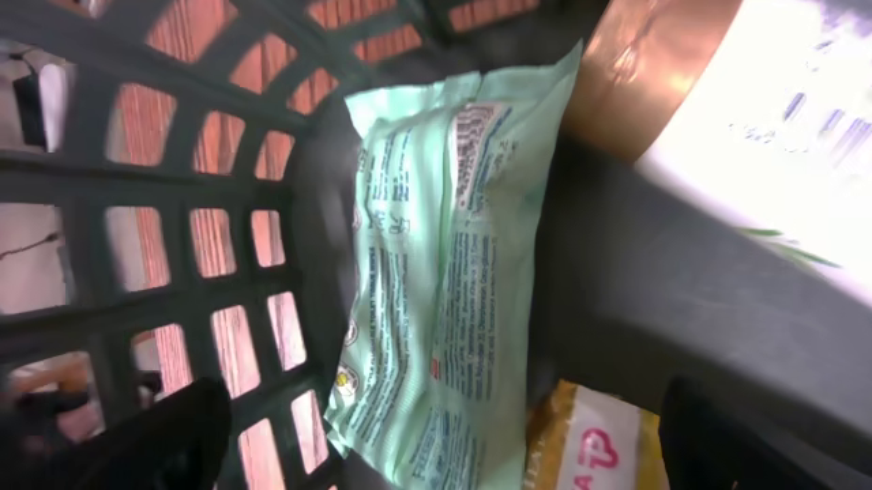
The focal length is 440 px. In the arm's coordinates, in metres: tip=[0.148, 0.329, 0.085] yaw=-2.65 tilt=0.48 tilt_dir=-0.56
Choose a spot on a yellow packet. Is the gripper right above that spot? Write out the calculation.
Yellow packet: pixel (593, 443)
Going straight down, the gripper lands at: (452, 375)
Offset right in the image: about 0.035 m
Offset up in the image: about -0.017 m
Image right, in the arm's axes = (cos(yaw), sin(yaw)) = (cos(-2.65), sin(-2.65)) = (-0.882, -0.472)
Image up, in the arm's axes = (-sin(yaw), cos(yaw)) = (0.472, -0.882)
Move = offset right * image right + offset up * image up = 0.035 * (-0.882, -0.472) + (-0.017) * (0.472, -0.882) = (-0.039, -0.002) m
New position = tip + move = (0.148, 0.329) + (-0.039, -0.002) = (0.109, 0.327) m
Distance to move = sqrt((-0.039)^2 + (-0.002)^2) = 0.039 m
Lined up (within 0.02 m)? 0.039 >= 0.02, so no
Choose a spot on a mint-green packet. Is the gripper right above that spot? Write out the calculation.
Mint-green packet: pixel (436, 259)
Going straight down, the gripper lands at: (452, 375)
Offset right in the image: about -0.006 m
Offset up in the image: about 0.028 m
Image right, in the arm's axes = (cos(yaw), sin(yaw)) = (cos(-2.65), sin(-2.65)) = (-0.882, -0.472)
Image up, in the arm's axes = (-sin(yaw), cos(yaw)) = (0.472, -0.882)
Move = offset right * image right + offset up * image up = -0.006 * (-0.882, -0.472) + 0.028 * (0.472, -0.882) = (0.019, -0.022) m
New position = tip + move = (0.148, 0.329) + (0.019, -0.022) = (0.167, 0.307) m
Distance to move = sqrt(0.019^2 + (-0.022)^2) = 0.029 m
Lined up (within 0.02 m)? 0.029 >= 0.02, so no
